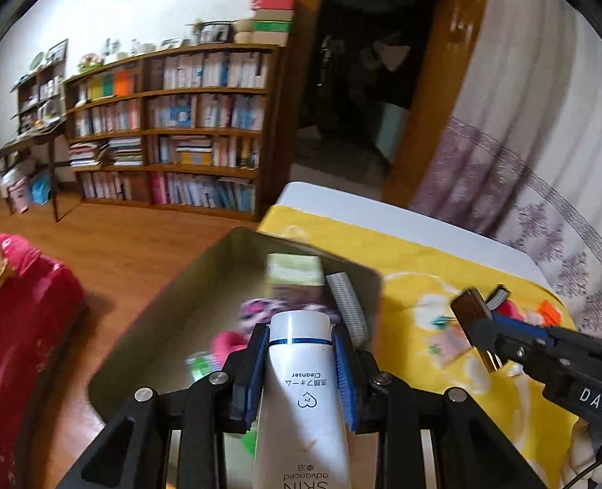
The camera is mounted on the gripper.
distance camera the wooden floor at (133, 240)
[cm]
Looks like 129.7 cm.
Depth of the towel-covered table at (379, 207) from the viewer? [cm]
Depth: 55.2 cm.
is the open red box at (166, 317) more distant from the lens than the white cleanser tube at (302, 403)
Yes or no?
yes
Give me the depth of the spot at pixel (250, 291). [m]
The camera is 0.277 m from the spot at pixel (250, 291).
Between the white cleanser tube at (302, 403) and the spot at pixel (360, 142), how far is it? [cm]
I'd say 422.9 cm.
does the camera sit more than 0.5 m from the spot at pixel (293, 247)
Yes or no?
no
